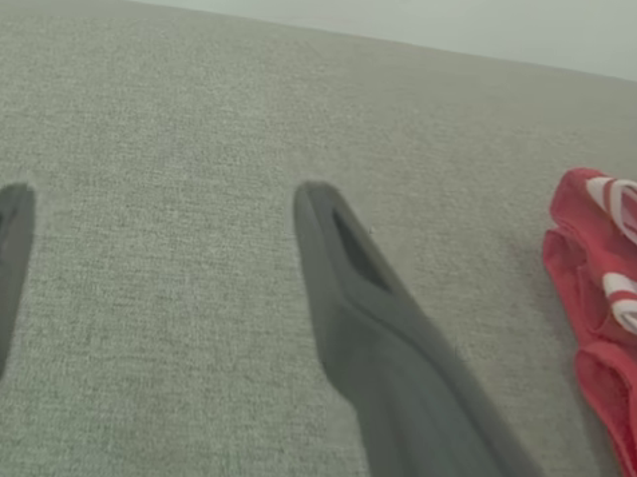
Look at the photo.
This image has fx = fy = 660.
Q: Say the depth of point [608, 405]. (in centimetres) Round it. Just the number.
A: 25
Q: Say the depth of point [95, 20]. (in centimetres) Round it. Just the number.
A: 40
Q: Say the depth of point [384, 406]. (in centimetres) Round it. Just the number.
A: 8
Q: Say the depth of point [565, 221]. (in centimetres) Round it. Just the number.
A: 29
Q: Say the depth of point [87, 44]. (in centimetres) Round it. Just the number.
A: 36
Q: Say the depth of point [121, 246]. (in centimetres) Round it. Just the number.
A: 24
